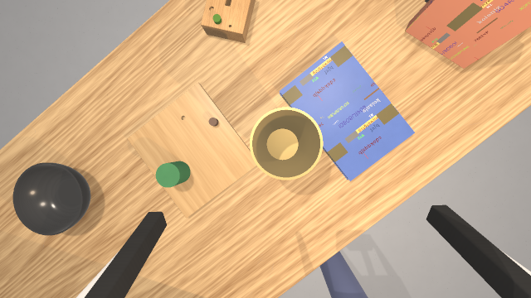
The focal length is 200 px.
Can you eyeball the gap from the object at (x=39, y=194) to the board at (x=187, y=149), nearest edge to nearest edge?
0.100 m
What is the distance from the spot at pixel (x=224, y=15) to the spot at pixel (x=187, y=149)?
0.246 m
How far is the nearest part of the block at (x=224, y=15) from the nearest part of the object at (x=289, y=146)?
0.165 m
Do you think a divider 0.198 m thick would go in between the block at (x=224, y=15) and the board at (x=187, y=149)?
no
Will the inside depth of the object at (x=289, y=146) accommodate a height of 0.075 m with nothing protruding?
yes
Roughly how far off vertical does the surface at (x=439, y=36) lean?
24 degrees
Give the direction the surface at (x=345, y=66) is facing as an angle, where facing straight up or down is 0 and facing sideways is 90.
0 degrees
